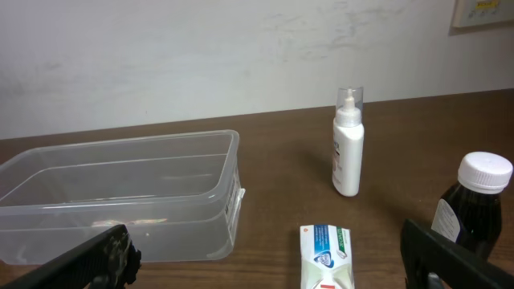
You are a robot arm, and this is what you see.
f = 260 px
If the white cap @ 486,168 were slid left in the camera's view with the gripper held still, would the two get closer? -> yes
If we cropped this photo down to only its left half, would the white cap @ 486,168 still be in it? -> no
